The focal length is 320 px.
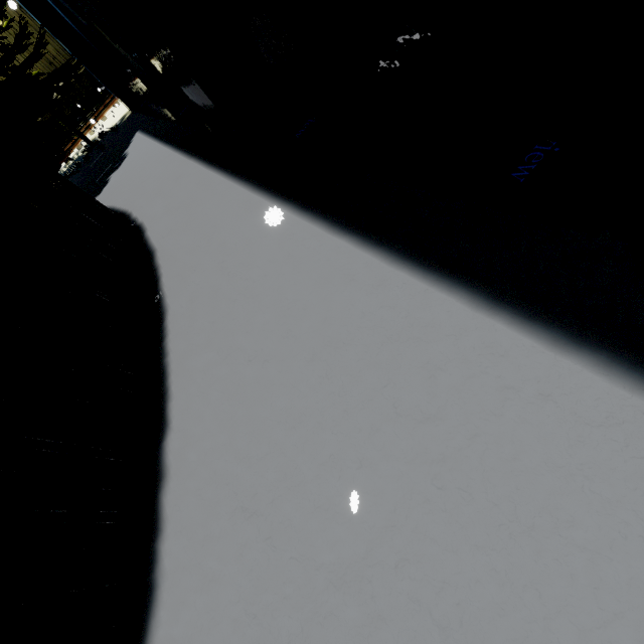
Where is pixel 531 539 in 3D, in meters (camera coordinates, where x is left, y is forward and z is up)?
(-0.76, 1.16, -0.79)

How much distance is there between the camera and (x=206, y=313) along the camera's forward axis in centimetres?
296

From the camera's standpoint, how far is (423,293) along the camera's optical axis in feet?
6.11

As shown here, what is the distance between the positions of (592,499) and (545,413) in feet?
1.02

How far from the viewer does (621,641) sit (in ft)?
3.17

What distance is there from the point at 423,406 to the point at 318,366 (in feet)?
2.25

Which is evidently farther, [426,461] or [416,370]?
[416,370]

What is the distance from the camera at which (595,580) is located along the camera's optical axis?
3.42ft

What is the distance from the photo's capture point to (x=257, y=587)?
160 cm

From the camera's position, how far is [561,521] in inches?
45.3

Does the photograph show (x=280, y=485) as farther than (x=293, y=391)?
No

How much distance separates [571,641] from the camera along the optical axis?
1016 millimetres

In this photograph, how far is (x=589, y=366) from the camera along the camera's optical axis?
1302mm

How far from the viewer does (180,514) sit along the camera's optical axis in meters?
2.05

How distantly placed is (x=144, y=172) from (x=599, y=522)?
7968 millimetres

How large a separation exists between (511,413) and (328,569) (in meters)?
1.08

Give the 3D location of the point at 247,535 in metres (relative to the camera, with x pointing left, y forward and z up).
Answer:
(0.41, 1.75, -1.16)

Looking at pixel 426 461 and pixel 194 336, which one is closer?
pixel 426 461

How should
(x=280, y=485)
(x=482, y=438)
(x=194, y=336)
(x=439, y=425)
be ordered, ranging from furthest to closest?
(x=194, y=336), (x=280, y=485), (x=439, y=425), (x=482, y=438)

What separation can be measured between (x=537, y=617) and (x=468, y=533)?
0.93ft

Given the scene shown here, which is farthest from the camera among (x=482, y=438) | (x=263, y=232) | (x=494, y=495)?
(x=263, y=232)

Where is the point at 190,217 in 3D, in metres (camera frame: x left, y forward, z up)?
(1.71, 4.18, 1.35)

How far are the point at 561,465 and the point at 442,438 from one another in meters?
0.44
